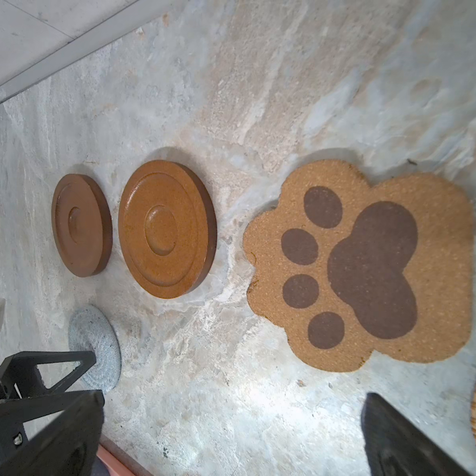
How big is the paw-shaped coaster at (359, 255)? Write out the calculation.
Real size ≈ 10.4 cm
Opposite edges: (355, 369), (360, 172)
Apparent size = √((360 − 355)² + (369 − 172)²) = 197 px
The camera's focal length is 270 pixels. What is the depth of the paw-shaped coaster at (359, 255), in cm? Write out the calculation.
Distance from the camera = focal length × real size / apparent size = 270 × 10.4 / 197 = 14.3 cm
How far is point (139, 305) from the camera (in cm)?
27.6
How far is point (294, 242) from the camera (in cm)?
16.7
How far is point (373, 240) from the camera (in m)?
0.143
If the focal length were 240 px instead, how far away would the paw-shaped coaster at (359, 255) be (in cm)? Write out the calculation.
Distance from the camera = focal length × real size / apparent size = 240 × 10.4 / 197 = 12.7 cm
